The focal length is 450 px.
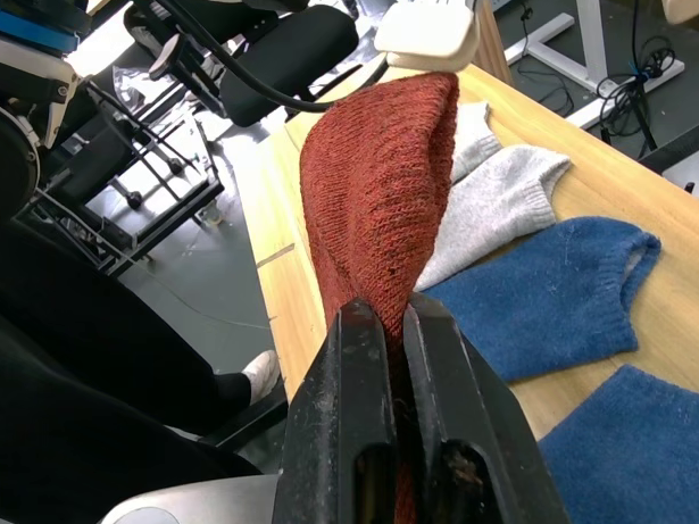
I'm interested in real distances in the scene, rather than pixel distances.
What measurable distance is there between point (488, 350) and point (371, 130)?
0.201 metres

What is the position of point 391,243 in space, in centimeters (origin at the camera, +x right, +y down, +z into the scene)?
(0.8, -0.4, 8.8)

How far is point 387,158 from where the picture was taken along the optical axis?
9.3 centimetres

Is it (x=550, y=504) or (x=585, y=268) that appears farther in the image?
(x=585, y=268)

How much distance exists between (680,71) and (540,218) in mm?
1110

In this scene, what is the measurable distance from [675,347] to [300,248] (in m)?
0.298

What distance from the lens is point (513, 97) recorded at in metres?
0.402

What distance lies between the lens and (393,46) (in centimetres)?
10.6

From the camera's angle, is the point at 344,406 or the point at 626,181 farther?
the point at 626,181

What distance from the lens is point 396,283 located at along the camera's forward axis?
0.087 m

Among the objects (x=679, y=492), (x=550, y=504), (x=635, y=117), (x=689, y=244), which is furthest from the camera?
(x=635, y=117)

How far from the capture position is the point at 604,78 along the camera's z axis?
1138mm

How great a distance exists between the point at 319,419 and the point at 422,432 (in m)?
0.015

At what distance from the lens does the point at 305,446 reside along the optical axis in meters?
0.061

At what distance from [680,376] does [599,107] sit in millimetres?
1089

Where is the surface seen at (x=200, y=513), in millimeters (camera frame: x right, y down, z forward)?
(-113, 191, 337)

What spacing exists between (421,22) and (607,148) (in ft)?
0.892

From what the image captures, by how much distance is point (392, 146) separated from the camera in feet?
0.309

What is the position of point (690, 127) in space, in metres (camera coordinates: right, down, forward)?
(0.750, -0.295, 0.964)

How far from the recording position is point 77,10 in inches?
8.34

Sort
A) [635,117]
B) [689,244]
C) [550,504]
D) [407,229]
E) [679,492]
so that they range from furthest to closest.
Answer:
[635,117], [689,244], [679,492], [407,229], [550,504]

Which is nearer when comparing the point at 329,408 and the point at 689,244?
the point at 329,408

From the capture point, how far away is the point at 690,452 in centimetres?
20.0
